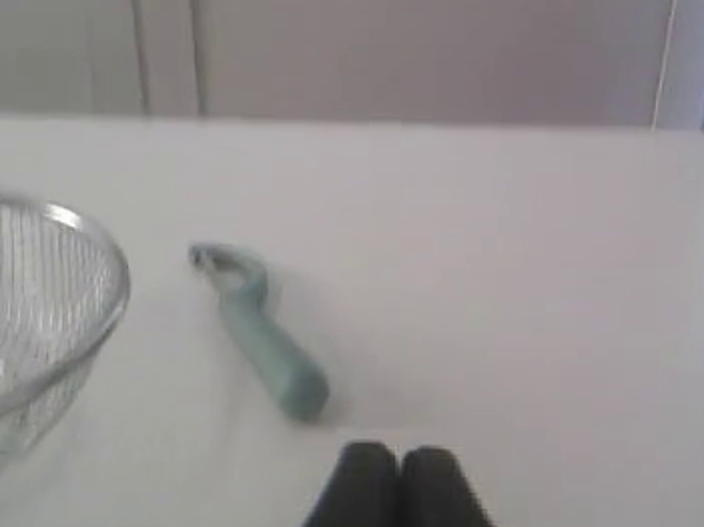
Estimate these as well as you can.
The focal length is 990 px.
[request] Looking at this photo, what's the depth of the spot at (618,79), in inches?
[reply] 41 inches
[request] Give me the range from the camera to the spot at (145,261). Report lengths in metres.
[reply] 0.59 metres
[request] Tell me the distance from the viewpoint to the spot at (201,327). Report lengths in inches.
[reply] 21 inches
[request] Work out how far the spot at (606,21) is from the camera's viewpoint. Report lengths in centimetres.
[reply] 100 centimetres
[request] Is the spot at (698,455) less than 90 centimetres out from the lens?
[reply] Yes
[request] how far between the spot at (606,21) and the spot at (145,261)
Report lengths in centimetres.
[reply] 61 centimetres
